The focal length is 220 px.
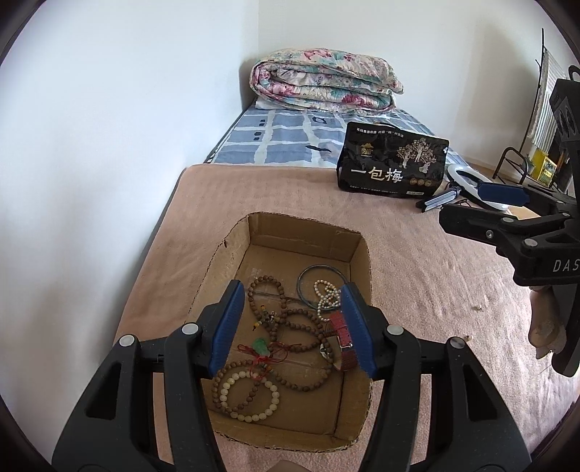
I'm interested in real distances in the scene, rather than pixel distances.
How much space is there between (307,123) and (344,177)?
1.560 feet

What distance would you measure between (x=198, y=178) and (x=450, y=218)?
46.2 centimetres

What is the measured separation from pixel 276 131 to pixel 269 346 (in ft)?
2.30

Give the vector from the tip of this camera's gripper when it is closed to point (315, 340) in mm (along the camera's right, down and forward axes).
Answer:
(30, 94, 105)

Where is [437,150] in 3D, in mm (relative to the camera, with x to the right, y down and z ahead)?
(308, -163, 374)

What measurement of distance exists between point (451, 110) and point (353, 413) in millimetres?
1991

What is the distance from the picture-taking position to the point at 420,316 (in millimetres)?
258

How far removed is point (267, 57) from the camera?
30.03 inches

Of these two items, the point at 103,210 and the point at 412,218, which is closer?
the point at 103,210

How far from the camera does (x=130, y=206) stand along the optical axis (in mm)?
289

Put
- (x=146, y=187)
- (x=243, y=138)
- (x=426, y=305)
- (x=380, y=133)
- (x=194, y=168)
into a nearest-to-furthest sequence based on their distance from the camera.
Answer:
(x=426, y=305) → (x=146, y=187) → (x=380, y=133) → (x=194, y=168) → (x=243, y=138)

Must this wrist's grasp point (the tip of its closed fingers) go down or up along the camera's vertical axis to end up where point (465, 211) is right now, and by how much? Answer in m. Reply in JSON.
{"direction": "up", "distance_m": 0.045}

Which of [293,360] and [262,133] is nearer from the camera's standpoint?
[293,360]

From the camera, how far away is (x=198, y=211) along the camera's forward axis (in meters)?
0.39

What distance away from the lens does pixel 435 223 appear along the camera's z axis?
0.40 metres

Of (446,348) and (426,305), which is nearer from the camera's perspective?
(446,348)

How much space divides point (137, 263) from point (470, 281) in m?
0.58

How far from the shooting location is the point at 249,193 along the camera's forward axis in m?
0.43

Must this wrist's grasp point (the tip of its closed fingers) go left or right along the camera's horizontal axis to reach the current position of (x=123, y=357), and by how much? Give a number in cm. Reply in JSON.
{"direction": "left", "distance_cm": 5.9}

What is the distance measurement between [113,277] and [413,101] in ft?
6.07

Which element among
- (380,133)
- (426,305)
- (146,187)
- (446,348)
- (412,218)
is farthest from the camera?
(412,218)

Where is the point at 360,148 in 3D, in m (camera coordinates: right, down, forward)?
(0.134, -0.154, 0.395)

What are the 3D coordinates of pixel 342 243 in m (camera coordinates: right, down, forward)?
(0.071, 0.020, 0.302)

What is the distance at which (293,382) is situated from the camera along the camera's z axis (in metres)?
0.20

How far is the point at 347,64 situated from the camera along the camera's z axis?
0.78m

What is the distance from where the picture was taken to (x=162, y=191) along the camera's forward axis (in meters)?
0.39

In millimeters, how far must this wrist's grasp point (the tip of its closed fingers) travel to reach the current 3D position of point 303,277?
170
